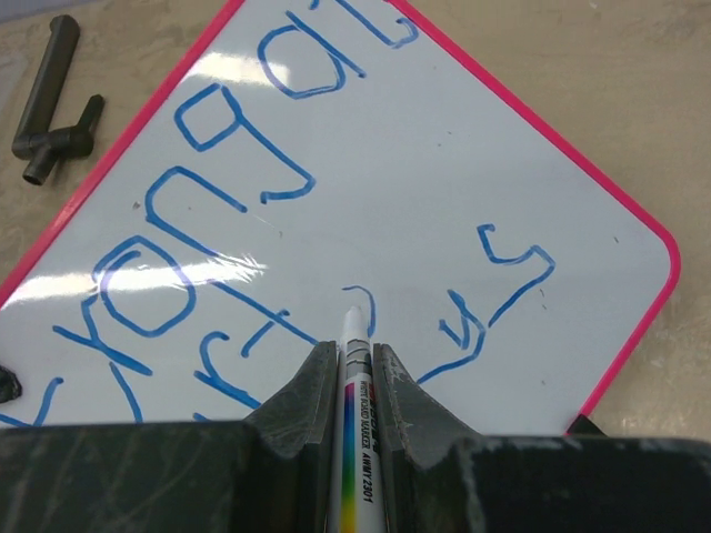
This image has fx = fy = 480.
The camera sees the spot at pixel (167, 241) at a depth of twenty-three centimetres.
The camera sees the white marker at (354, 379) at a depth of twelve centimetres.
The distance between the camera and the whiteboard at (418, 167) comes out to twenty-four centimetres.
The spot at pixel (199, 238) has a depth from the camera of twenty-three centimetres.
